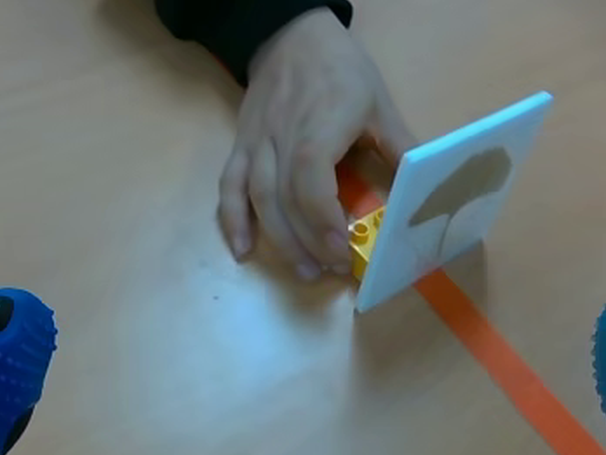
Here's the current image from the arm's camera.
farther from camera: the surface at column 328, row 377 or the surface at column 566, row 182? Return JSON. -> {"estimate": "surface at column 566, row 182"}
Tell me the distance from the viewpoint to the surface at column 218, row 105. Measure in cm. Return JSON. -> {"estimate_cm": 40.9}
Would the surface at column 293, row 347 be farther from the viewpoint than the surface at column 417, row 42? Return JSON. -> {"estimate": false}
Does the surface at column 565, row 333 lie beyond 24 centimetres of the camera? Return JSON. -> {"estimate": true}
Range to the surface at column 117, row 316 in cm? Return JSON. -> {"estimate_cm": 31.9}
